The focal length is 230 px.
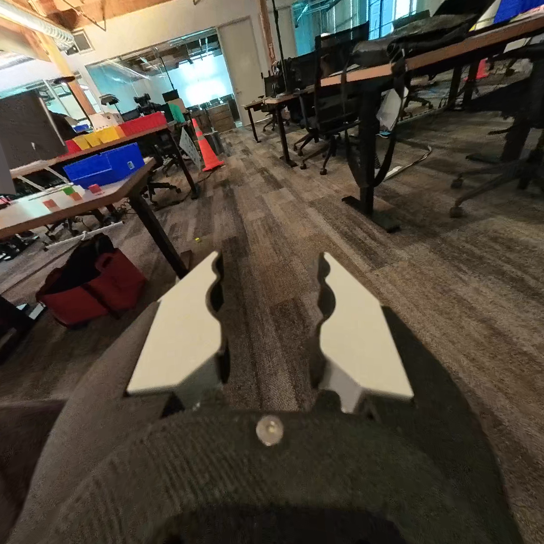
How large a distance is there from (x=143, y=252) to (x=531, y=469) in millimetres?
2289

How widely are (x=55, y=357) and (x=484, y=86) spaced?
20.043 ft

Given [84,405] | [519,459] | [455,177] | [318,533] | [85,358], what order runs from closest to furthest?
[318,533] → [84,405] → [519,459] → [85,358] → [455,177]

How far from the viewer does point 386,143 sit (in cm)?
264.2

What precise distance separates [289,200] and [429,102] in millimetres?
3109

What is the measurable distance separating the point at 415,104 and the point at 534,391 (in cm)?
470.6

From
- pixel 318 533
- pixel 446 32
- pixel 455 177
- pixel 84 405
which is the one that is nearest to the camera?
pixel 318 533

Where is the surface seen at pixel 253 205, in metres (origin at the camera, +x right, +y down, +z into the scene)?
(-0.175, -0.627, 2.153)

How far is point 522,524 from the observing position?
475 millimetres

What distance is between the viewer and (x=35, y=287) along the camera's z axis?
191.1 cm

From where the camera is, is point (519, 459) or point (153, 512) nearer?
point (153, 512)

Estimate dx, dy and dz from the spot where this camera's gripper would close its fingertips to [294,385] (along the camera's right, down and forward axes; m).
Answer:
(0.078, 0.412, 0.649)

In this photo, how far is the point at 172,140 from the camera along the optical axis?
252.6cm

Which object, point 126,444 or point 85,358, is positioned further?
point 85,358

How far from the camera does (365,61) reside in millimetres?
996

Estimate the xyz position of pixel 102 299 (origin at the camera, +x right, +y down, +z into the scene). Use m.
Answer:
(-0.917, 0.149, 1.235)

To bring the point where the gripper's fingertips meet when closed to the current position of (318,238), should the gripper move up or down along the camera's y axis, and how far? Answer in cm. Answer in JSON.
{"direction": "up", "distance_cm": 19.7}

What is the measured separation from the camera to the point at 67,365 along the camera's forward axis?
44.57 inches

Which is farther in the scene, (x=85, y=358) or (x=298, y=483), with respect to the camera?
(x=85, y=358)

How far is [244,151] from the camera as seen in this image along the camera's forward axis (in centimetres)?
427.2

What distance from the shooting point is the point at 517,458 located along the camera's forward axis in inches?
21.49

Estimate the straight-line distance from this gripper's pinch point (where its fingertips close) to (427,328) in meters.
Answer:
0.927

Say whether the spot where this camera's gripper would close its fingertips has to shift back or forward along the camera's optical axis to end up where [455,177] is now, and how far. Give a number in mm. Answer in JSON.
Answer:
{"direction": "forward", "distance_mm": 1487}

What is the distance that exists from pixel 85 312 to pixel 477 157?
112.75 inches

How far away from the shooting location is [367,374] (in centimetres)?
6.5

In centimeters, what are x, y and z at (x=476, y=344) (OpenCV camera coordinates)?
(67.9, 24.3, 75.9)

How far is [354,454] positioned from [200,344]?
0.050m
